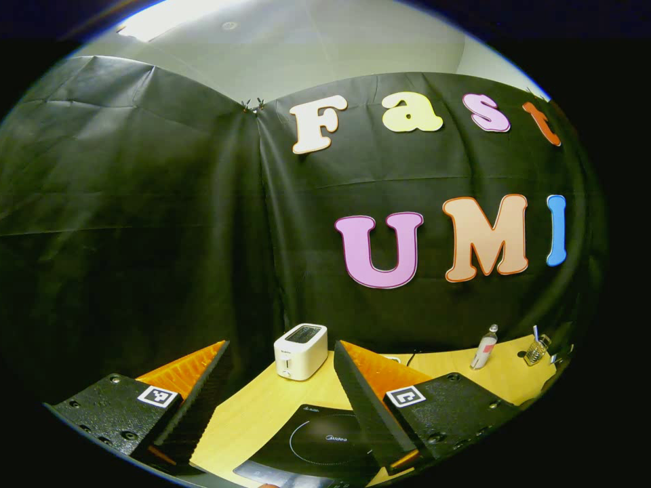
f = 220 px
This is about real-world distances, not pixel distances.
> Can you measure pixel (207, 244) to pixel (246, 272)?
around 21.3 cm
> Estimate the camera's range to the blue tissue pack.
This photo doesn't show any blue tissue pack.
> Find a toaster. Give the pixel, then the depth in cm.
(300, 350), 56.3 cm
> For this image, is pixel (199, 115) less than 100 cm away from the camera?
yes
